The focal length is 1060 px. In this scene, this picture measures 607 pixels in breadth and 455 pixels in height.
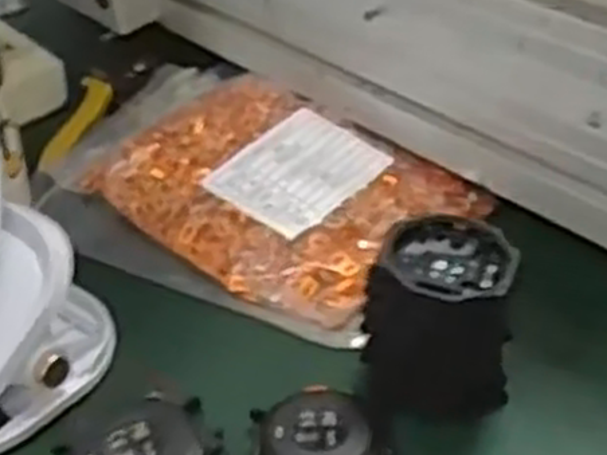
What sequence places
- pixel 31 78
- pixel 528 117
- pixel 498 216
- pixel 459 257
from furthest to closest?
pixel 31 78
pixel 498 216
pixel 528 117
pixel 459 257

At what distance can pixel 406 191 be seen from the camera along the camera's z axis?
1.741 ft

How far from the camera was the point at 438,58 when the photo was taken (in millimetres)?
503

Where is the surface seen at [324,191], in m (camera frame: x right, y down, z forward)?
(0.010, -0.017, 0.519)

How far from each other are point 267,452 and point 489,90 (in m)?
0.193

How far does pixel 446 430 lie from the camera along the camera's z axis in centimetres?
43.4

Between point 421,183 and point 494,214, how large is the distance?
0.039m

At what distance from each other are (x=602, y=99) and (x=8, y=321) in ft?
0.845

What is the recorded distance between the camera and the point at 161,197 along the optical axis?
1.734 feet

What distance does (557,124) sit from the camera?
46.6 centimetres

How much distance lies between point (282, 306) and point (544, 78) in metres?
0.151

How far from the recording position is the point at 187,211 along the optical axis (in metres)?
0.521

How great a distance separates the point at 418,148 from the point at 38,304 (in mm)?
216

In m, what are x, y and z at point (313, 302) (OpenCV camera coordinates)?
(0.004, 0.035, 0.487)

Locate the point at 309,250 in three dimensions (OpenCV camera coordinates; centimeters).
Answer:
(0.3, 1.1, 50.0)

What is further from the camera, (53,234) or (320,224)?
(320,224)

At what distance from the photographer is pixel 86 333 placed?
47.0cm

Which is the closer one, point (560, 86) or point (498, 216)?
point (560, 86)

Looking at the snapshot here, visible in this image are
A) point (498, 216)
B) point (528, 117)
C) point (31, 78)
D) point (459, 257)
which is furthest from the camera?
point (31, 78)

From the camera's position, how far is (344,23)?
538 mm

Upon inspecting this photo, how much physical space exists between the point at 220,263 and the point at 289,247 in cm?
3.4

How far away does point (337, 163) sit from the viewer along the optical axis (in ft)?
1.746
